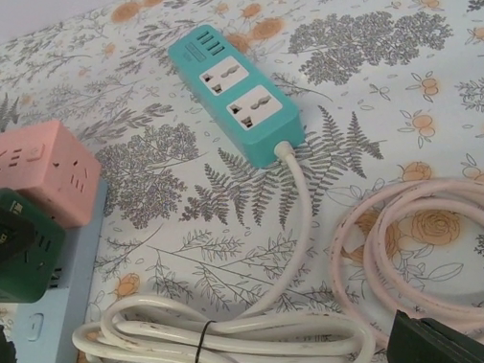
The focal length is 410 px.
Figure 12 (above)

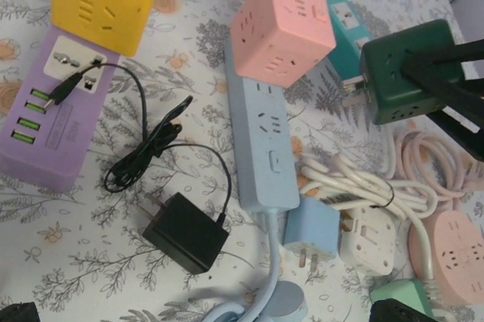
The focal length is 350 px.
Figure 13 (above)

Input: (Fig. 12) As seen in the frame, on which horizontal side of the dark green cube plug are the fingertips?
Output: Right.
